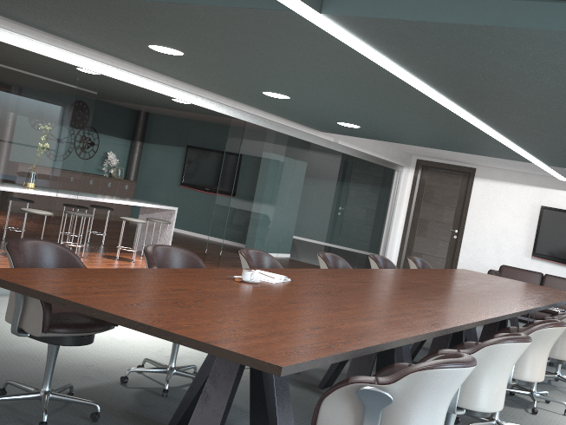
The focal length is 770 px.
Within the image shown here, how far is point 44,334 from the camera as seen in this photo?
3.32 m

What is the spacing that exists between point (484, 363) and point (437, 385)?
0.94 meters

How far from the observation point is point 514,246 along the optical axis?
12003mm

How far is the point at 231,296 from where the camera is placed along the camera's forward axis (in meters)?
3.43

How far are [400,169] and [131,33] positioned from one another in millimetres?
8244

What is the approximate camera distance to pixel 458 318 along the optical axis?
411cm

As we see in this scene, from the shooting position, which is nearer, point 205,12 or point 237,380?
point 237,380

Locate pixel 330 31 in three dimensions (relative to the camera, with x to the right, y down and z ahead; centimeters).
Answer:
(23, -89, 376)

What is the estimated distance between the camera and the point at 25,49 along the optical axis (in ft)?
19.2

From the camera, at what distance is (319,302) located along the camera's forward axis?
3749 millimetres

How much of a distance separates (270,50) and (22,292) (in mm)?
2468

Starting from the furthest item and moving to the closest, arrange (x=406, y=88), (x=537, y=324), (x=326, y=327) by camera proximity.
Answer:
(x=406, y=88), (x=537, y=324), (x=326, y=327)

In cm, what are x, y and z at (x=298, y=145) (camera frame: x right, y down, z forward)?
(20, -85, 968)

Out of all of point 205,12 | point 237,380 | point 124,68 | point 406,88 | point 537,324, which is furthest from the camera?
point 124,68

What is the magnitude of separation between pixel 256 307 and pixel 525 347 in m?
1.24

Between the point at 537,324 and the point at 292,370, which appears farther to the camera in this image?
the point at 537,324

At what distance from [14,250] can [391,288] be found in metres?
2.49

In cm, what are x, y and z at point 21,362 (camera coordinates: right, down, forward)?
(-145, 83, 436)

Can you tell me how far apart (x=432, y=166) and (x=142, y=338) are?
27.1 ft

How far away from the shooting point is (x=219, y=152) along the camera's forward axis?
14.7 metres

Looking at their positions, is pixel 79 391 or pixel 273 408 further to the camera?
pixel 79 391

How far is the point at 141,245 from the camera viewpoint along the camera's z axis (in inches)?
425

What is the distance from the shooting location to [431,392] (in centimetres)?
253
